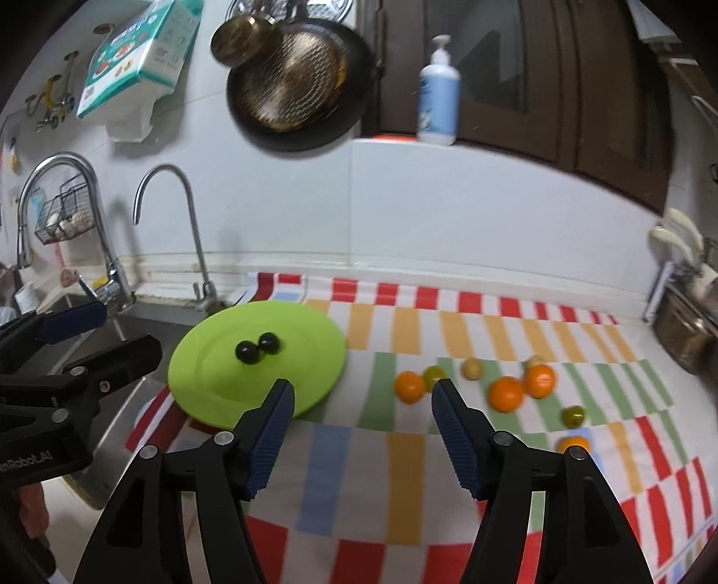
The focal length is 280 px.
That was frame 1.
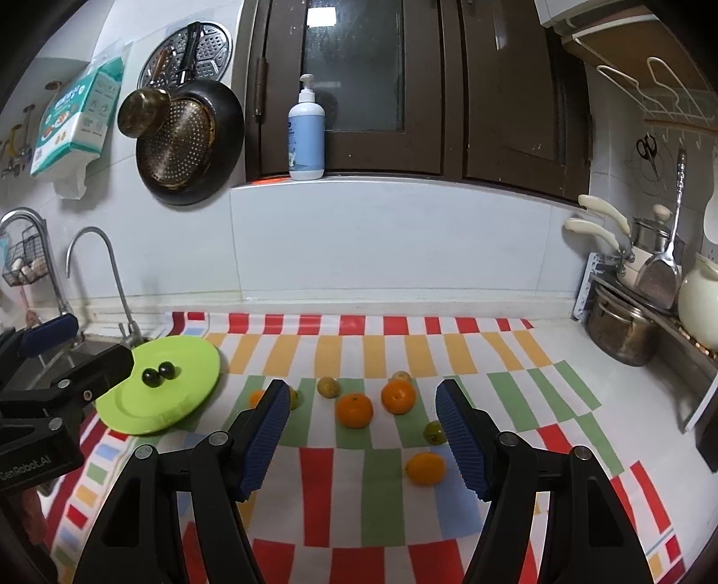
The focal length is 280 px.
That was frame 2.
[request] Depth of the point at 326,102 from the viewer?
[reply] 39.8 centimetres.
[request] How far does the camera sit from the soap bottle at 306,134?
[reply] 36.3 centimetres.
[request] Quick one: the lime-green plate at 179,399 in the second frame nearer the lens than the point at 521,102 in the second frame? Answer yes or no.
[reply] Yes.
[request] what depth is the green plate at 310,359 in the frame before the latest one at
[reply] 31.3 centimetres.
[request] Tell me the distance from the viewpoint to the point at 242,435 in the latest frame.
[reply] 7.5 centimetres.
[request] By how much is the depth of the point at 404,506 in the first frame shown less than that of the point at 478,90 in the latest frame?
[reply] 19.4 centimetres.
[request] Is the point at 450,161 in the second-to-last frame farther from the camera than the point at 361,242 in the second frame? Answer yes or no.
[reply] No.
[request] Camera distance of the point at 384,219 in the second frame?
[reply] 43.0 centimetres.
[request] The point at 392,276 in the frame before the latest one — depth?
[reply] 44.3 centimetres.
